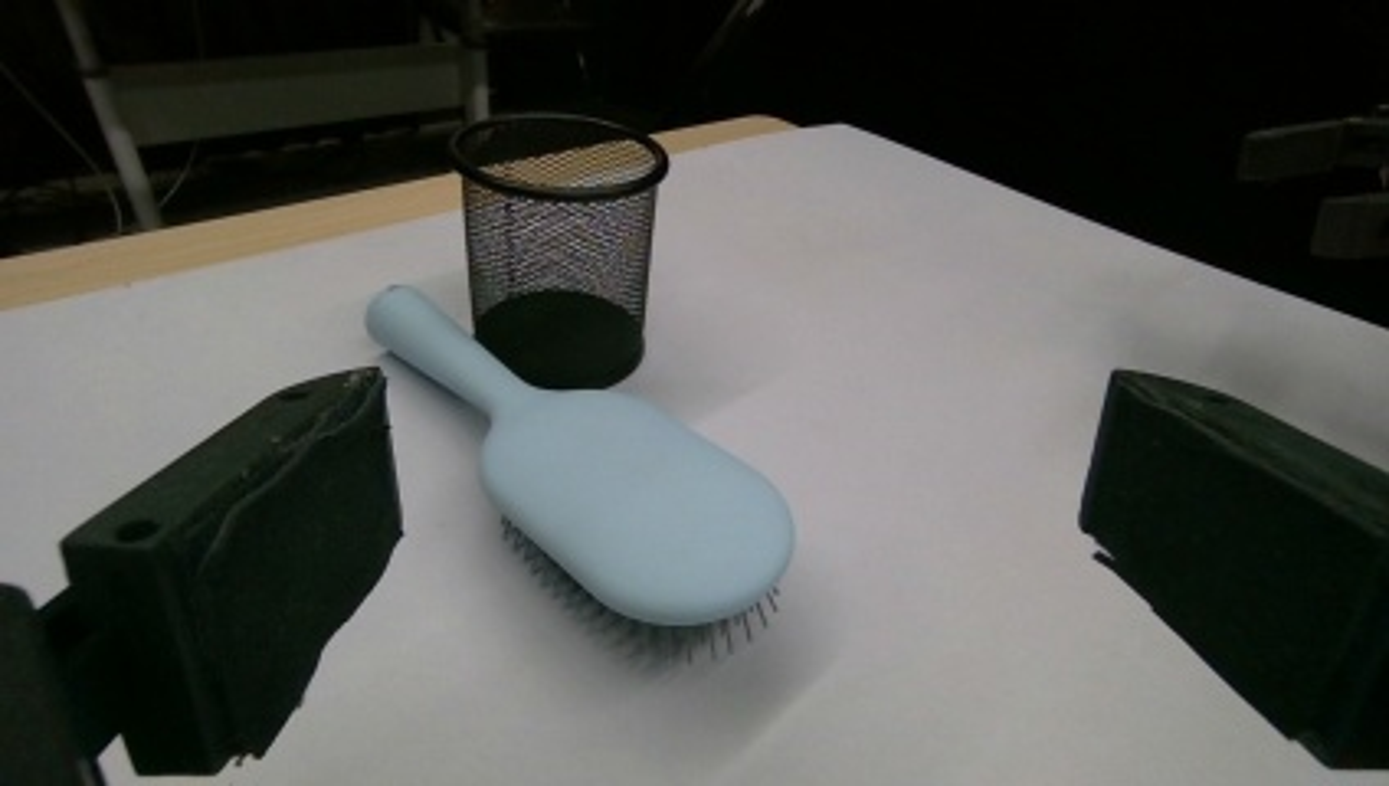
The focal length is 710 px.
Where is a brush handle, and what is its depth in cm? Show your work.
Pixel: (411, 329)
Edge pixels: (430, 377), (468, 331)
Size in pixels = √((468 - 430)² + (377 - 331)²) = 60 px
Physical size ≈ 2.5 cm
Distance = focal length × physical size / size in pixels = 710 × 2.5 / 60 = 29.6 cm
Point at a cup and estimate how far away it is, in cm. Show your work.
Pixel: (571, 286)
Edge pixels: (466, 250), (650, 250)
Size in pixels = 650 - 466 = 184 px
Physical size ≈ 7.6 cm
Distance = focal length × physical size / size in pixels = 710 × 7.6 / 184 = 29.3 cm
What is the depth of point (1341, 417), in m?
0.389
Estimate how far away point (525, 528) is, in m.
0.224
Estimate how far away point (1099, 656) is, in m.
0.248
